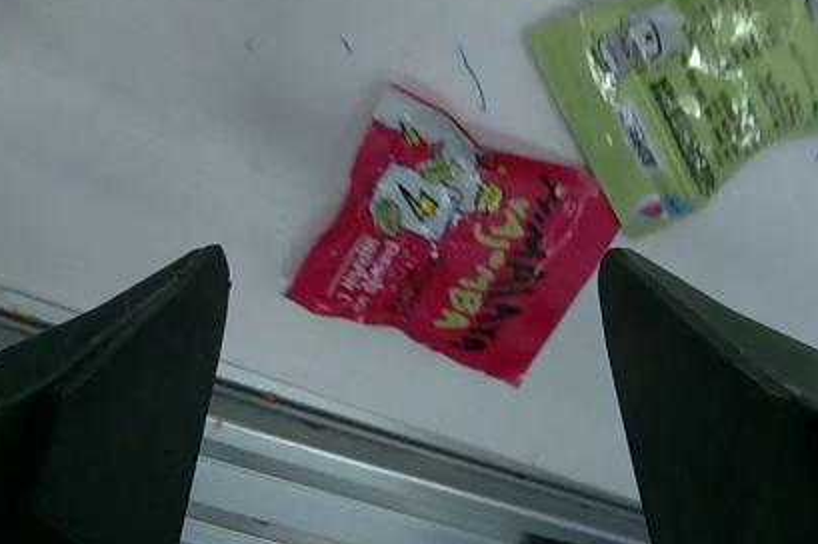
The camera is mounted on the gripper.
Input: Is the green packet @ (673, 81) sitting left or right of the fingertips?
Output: Right.
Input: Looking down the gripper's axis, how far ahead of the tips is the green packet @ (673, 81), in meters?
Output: 0.111 meters.
